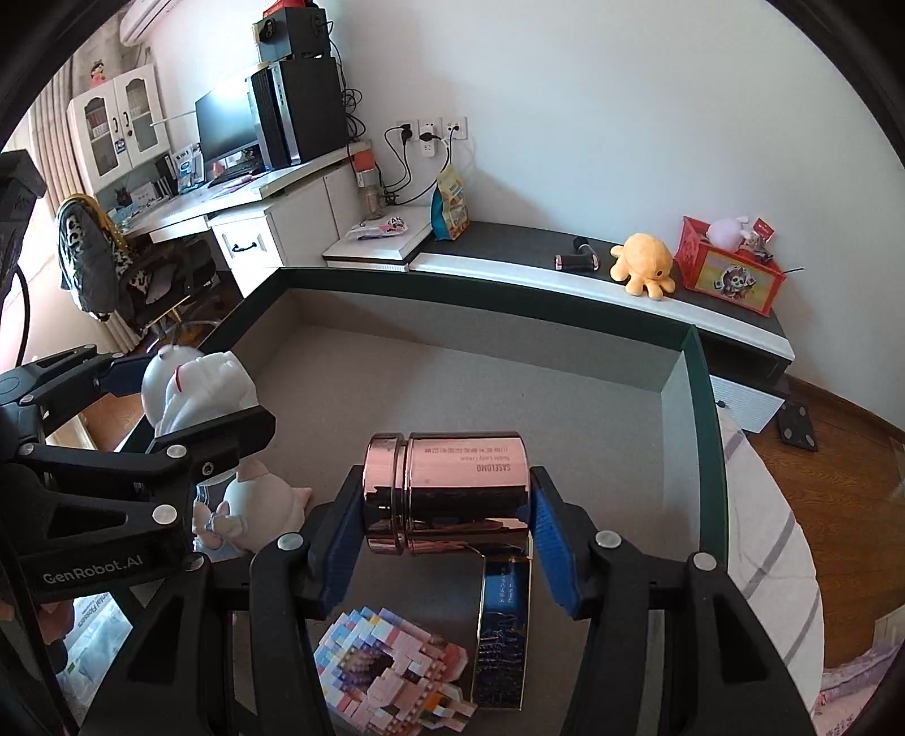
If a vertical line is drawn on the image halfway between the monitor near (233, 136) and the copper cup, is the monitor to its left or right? left
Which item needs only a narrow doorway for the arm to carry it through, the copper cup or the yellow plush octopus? the copper cup
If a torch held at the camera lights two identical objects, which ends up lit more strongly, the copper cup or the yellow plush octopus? the copper cup
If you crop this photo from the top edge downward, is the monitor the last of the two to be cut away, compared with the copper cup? no
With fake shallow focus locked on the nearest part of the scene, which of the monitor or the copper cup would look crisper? the copper cup
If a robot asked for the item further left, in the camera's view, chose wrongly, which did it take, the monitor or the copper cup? the copper cup
